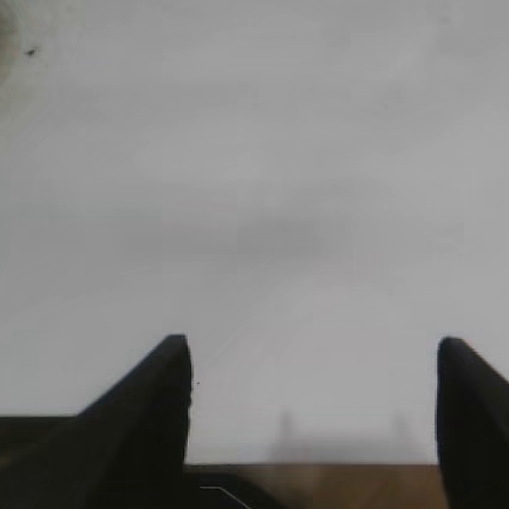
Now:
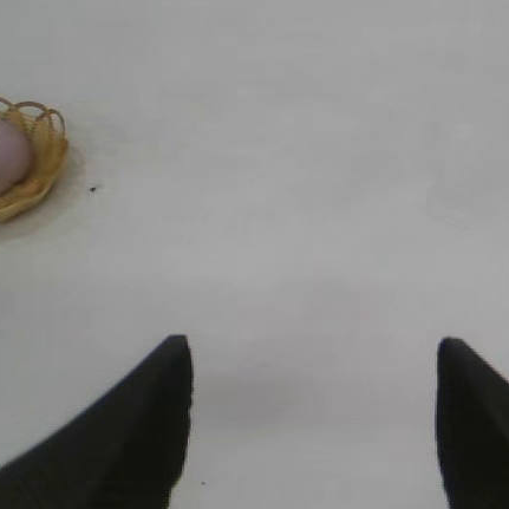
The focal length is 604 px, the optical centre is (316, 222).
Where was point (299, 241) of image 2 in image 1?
[277, 116]
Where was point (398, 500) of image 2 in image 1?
[388, 401]
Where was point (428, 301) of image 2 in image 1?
[422, 186]
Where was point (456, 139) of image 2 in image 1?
out of view
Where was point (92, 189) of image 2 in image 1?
[30, 53]
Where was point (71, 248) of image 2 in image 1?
[15, 131]
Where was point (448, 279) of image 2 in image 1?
[444, 158]
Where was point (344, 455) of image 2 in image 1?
[332, 358]
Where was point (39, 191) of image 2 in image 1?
out of view
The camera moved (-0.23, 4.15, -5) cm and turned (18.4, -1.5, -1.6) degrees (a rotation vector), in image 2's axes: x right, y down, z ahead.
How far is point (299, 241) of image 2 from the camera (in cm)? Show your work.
In image 1: (277, 116)
Lens distortion: small
Without the rotation = (277, 116) rotated by (-18.4, 1.5, 1.6) degrees = (293, 311)
Shift in y = 311 - 241 = 70 px
Pixels from centre = 311 - 222 = 89 px
Depth = (focal length * move down - pixels from centre * move ahead) / shift = (604 * 4.15 - 89 * (-5)) / 70 = (2506.6 - (-445)) / 70 = 2951.6 / 70 = 42.2 cm
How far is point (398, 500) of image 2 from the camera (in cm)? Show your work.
In image 1: (388, 401)
Lens distortion: small
Without the rotation = (388, 401) rotated by (-18.4, 1.5, 1.6) degrees = (409, 647)
Shift in y = 647 - 500 = 147 px
Pixels from centre = 647 - 222 = 425 px
Depth = (focal length * move down - pixels from centre * move ahead) / shift = (604 * 4.15 - 425 * (-5)) / 147 = (2506.6 - (-2125)) / 147 = 4631.6 / 147 = 31.5 cm
